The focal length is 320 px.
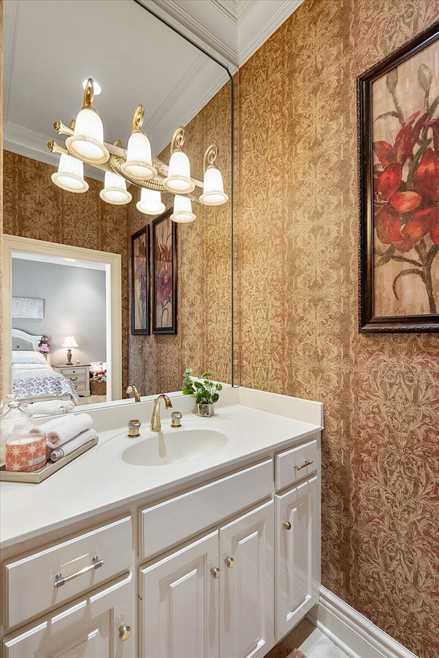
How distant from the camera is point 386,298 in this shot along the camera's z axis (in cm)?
116

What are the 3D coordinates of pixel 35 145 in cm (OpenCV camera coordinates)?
(-67, -67, 115)

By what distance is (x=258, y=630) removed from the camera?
1.12m

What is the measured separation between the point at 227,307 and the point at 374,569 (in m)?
1.31

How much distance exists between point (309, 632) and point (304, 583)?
291mm

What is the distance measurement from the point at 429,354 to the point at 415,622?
0.94 meters

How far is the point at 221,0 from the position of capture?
1530 mm

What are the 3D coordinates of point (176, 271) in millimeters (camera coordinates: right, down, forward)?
(-215, -290, 1588)

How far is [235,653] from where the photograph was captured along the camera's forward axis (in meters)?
1.05

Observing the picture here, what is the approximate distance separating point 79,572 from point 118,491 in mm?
174

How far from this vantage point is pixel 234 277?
5.91 feet

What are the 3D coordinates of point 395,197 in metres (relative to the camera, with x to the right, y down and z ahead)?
(0.63, -0.47, 1.14)

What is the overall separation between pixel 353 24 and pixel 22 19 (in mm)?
1239

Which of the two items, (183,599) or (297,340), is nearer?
(183,599)

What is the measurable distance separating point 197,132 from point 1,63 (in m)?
0.84

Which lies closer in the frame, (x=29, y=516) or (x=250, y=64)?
(x=29, y=516)

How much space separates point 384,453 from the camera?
118cm

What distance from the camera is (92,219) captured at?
4.22ft

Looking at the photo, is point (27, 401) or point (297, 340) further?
point (297, 340)

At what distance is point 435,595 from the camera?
1057 mm

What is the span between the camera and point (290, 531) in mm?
1227

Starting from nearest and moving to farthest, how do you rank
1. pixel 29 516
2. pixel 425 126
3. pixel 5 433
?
1. pixel 29 516
2. pixel 5 433
3. pixel 425 126

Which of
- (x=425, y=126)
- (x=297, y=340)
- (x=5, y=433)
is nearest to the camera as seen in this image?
(x=5, y=433)
